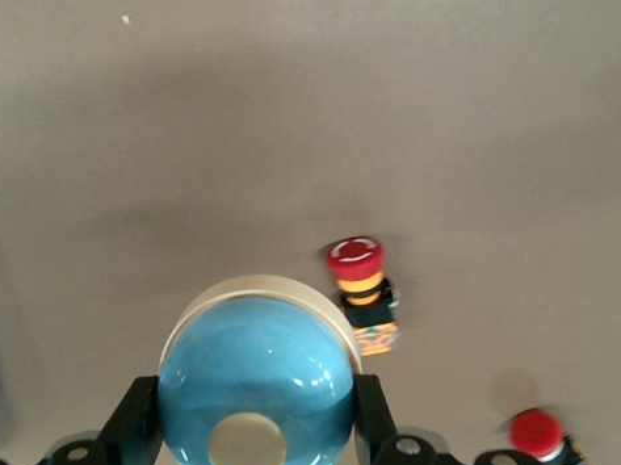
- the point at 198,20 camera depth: 29.8 cm
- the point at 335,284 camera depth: 36.6 cm
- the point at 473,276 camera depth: 36.5 cm
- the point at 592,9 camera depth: 30.0 cm
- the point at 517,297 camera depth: 37.2 cm
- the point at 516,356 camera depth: 39.1 cm
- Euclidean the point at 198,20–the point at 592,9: 23.4 cm
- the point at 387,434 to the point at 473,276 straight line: 26.2 cm
